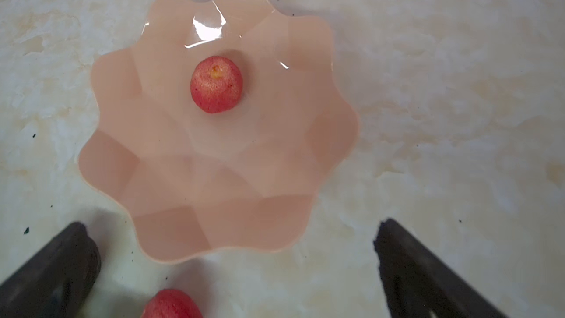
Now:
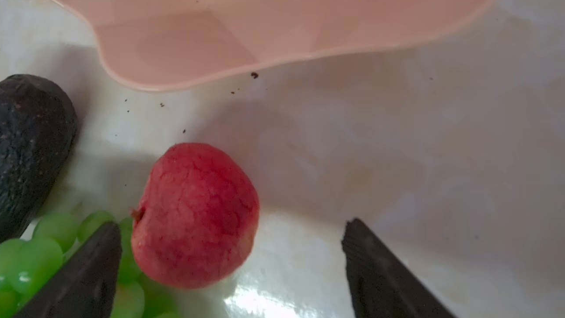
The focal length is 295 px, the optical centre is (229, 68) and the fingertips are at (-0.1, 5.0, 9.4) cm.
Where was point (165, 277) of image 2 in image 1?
out of view
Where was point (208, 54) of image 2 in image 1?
[187, 241]
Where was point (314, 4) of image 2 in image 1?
[243, 213]
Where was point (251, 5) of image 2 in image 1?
[213, 205]
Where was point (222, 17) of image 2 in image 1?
[197, 213]
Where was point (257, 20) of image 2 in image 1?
[215, 218]
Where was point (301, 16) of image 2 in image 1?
[235, 220]
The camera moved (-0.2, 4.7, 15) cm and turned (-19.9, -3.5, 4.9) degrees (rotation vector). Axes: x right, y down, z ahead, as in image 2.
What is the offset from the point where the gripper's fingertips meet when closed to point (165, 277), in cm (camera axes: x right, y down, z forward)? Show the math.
Match in image 1: out of view, so can't triangulate
Depth ≈ 11.1 cm
Right of the camera ≈ -2.4 cm
Down from the camera ≈ 7.4 cm
From the fingertips = (right, down, depth) - fingertips = (-2.4, 7.4, 11.1) - (-0.1, 5.0, 9.4) = (-2.3, 2.4, 1.7) cm
Between the fingers? no
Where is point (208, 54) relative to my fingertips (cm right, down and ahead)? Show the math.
Match in image 1: (187, 241)
Lens distortion: small, but non-square pixels can throw off triangulation
Depth ≈ 11.1 cm
Right of the camera = (x - centre x) * depth / focal length = (208 - 229) * 11.1 / 295 = -0.8 cm
Down from the camera = (y - centre y) * depth / focal length = (54 - 68) * 11.1 / 295 = -0.5 cm
From the fingertips = (right, down, depth) - fingertips = (-0.8, -0.5, 11.1) - (-0.1, 5.0, 9.4) = (-0.7, -5.5, 1.7) cm
Between the fingers? no
